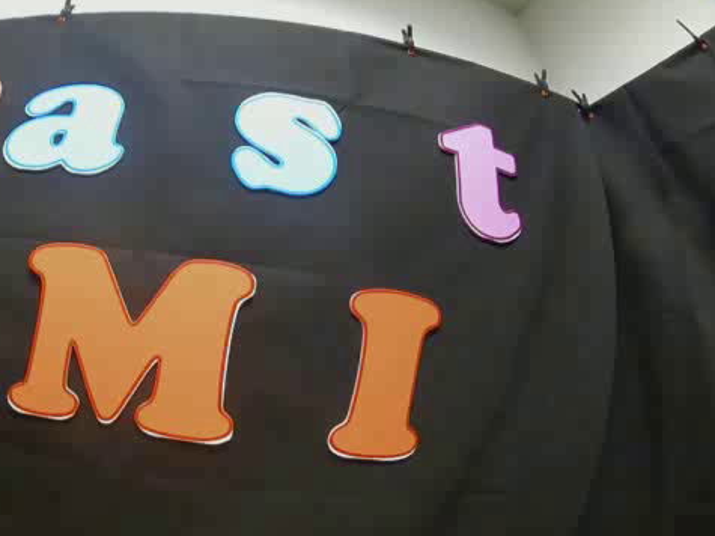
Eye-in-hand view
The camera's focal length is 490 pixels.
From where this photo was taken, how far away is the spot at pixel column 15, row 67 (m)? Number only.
0.748
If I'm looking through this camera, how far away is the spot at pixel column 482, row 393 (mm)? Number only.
830
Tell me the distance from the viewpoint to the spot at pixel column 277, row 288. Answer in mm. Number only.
763
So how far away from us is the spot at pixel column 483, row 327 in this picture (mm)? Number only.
860
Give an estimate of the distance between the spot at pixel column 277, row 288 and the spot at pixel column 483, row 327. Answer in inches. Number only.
14.7
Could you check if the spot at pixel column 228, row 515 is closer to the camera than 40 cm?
No
